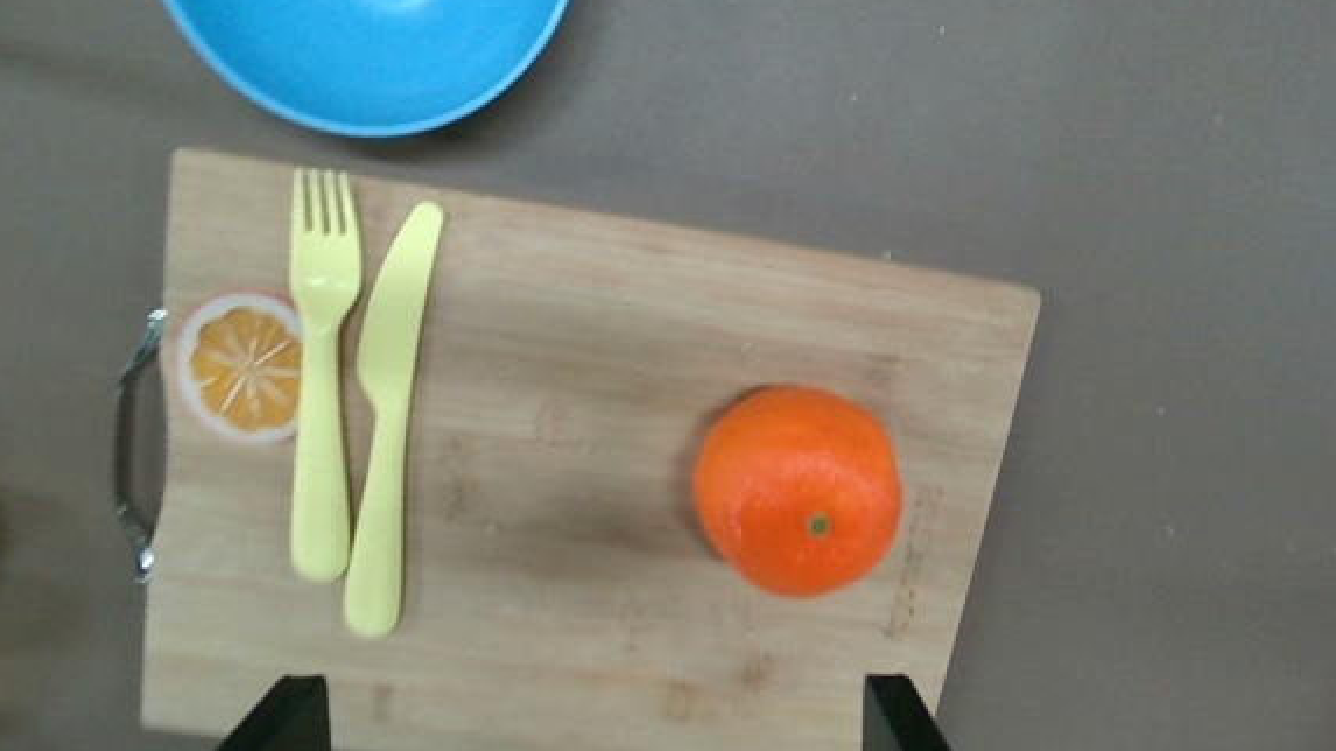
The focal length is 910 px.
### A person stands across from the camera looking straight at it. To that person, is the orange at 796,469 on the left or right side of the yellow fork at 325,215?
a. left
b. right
a

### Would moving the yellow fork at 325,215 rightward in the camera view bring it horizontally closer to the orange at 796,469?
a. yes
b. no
a

